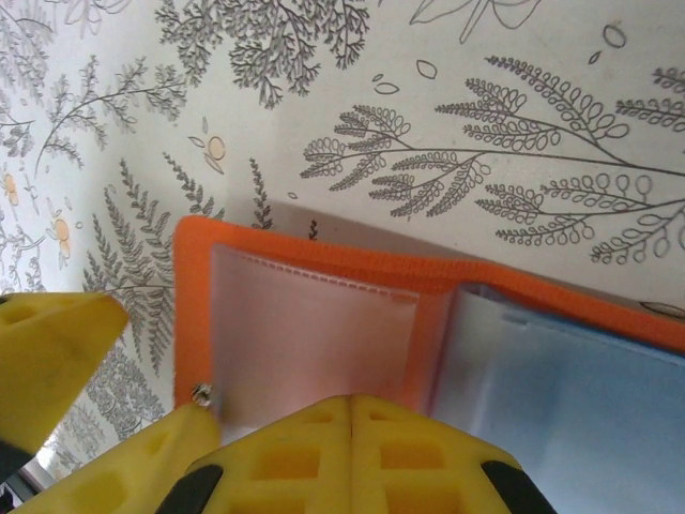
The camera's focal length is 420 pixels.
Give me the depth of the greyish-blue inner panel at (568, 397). 8.1cm
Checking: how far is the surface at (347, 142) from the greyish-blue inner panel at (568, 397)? 7.5cm
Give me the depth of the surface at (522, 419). 8.7cm
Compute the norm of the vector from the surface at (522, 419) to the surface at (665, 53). 7.2cm
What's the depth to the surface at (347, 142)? 10.6cm
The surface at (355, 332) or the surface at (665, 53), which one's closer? The surface at (665, 53)
